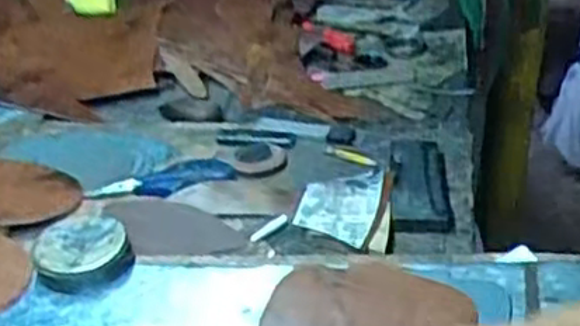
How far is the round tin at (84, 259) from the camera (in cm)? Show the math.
Edge pixels: (32, 256), (135, 257)
Real span: about 8.6 cm
Span in pixels = sqrt((135 - 32)^2 + (257 - 256)^2) = 103 px
Focal length: about 870 px
Distance from the camera = focal length * real span / span in pixels = 870 * 8.6 / 103 = 72.6 cm
